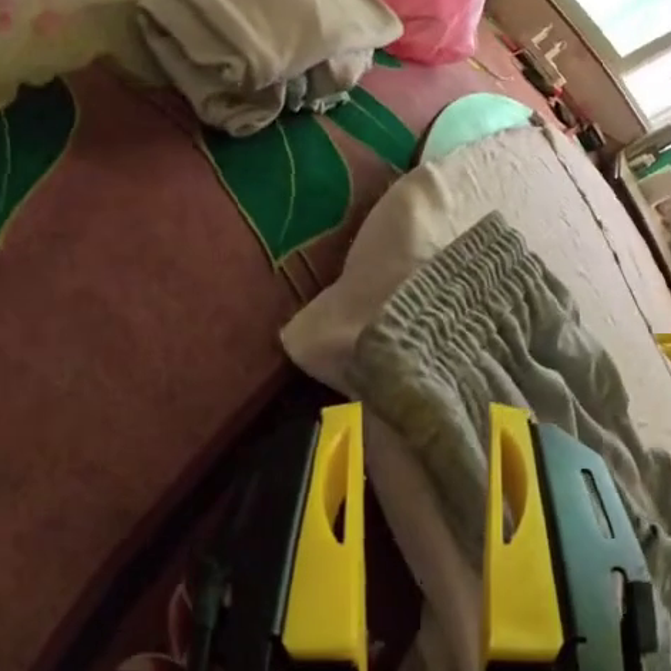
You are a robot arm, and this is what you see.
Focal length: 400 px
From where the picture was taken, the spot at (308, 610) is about 0.06 m away.
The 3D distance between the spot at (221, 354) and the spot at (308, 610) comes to 0.22 m.
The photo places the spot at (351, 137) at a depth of 0.44 m.
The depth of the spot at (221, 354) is 0.27 m.
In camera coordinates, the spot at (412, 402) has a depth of 0.19 m.
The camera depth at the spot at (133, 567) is 0.18 m.
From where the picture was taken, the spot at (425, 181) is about 0.31 m away.
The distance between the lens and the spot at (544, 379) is 0.23 m.
